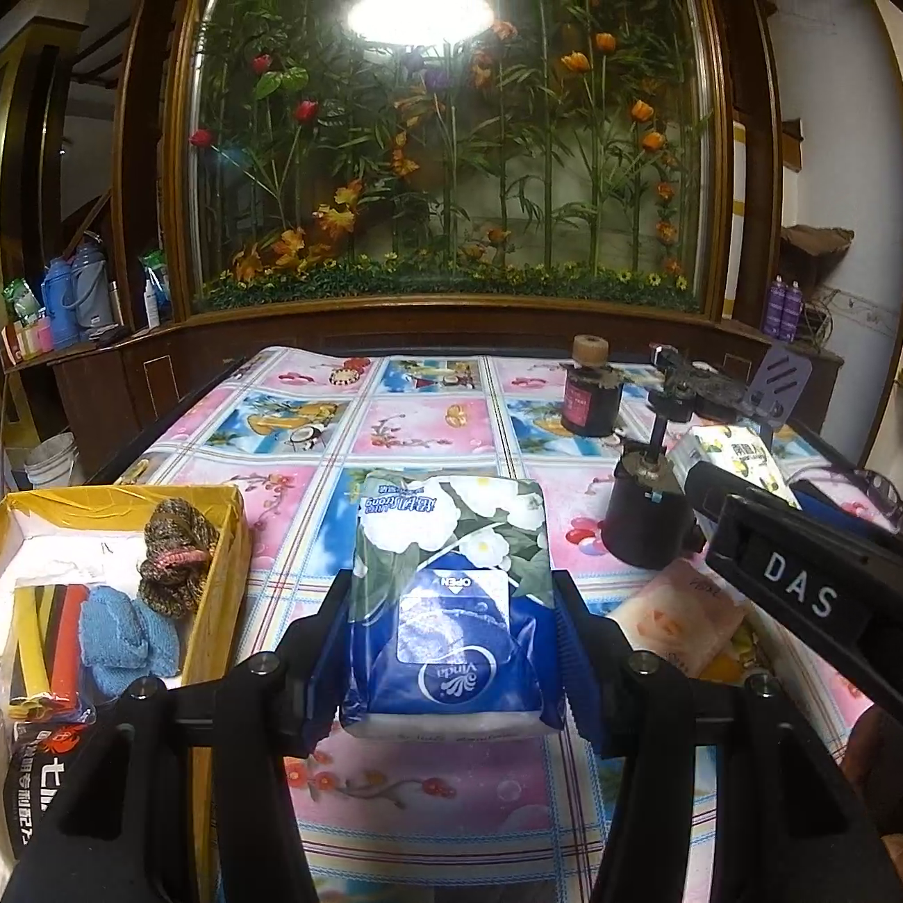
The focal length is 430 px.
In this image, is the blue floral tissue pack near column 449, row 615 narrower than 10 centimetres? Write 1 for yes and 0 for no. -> 1
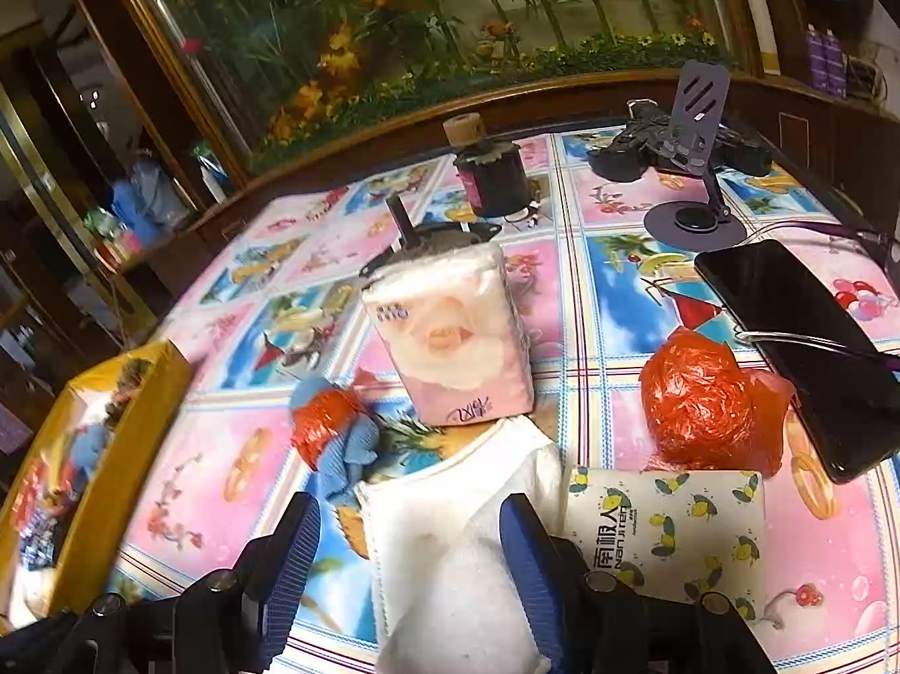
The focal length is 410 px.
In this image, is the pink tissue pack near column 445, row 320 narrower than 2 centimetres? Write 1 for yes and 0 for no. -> 0
